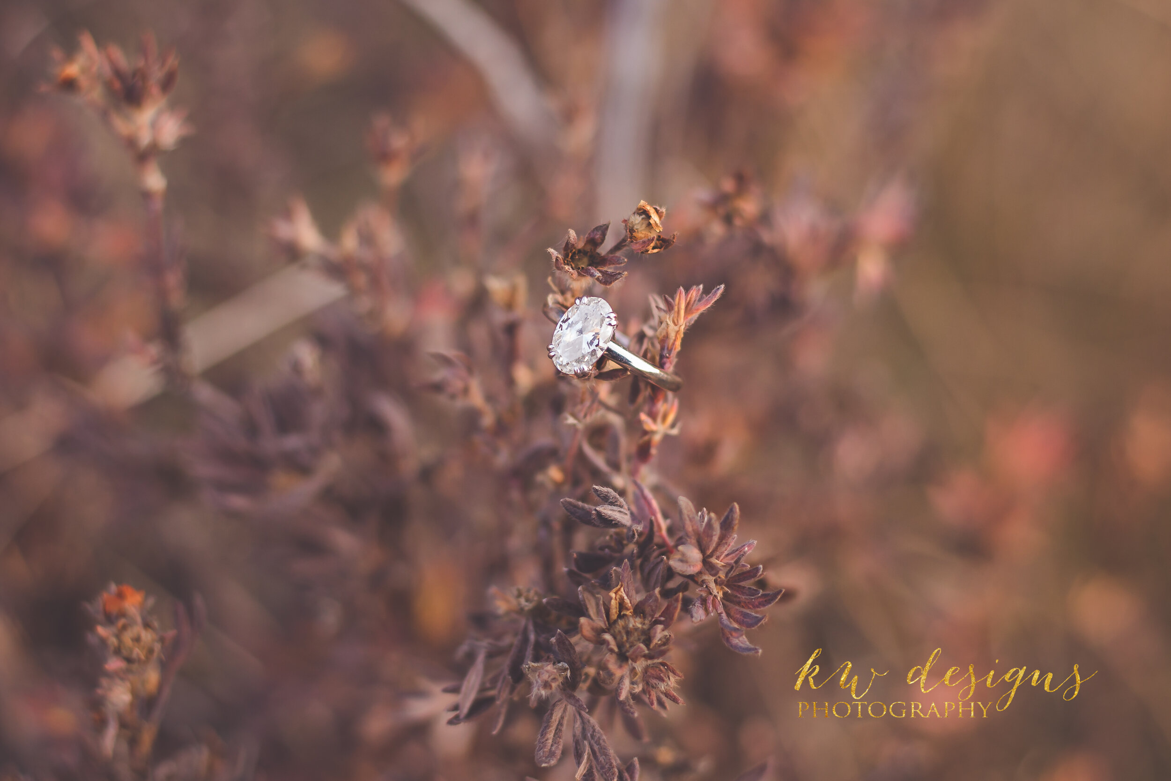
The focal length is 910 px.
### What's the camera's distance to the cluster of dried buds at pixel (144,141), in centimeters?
15.8 centimeters.

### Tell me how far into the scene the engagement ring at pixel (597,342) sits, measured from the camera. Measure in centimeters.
12.0 centimeters.

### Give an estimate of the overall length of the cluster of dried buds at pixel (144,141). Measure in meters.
0.059 meters.

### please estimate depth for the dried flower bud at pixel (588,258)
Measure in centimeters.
12.5 centimeters.

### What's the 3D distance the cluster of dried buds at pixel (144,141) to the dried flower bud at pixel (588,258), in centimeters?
8.8 centimeters.

